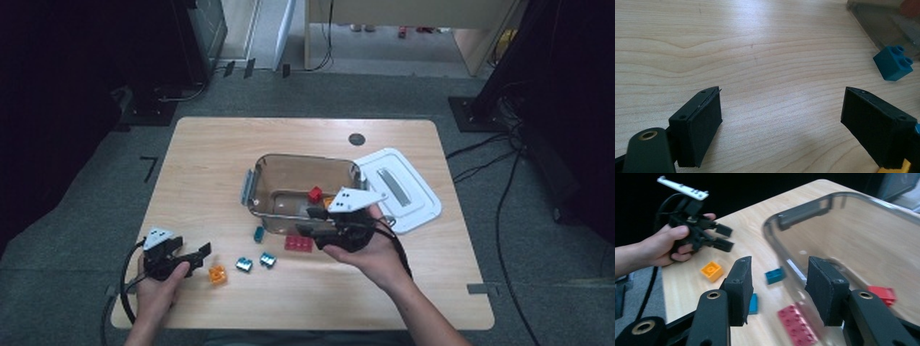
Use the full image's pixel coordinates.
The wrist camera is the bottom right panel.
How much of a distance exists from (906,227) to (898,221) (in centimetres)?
1.2

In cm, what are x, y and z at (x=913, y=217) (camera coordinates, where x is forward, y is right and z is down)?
(18.5, 17.5, -5.1)

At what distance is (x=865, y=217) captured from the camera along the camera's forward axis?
0.757 ft

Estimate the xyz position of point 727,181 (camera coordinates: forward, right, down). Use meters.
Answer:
(0.952, -0.239, -0.476)

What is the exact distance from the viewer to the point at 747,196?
107.4cm

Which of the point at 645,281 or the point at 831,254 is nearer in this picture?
the point at 831,254

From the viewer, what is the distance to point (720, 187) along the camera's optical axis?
946 mm

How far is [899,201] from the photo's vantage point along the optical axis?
152.4 centimetres

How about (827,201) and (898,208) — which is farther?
(827,201)

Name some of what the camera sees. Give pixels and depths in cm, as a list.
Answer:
- pink flat brick (795, 321): 23.5 cm
- orange brick (711, 270): 32.0 cm

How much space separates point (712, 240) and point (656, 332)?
0.893 feet

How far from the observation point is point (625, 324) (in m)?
1.00

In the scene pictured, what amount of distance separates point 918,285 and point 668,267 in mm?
459

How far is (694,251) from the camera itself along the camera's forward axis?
1.278ft

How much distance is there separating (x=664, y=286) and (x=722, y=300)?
333 mm

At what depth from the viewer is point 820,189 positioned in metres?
0.53

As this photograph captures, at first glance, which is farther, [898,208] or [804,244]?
[804,244]

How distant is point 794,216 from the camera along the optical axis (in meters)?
0.23
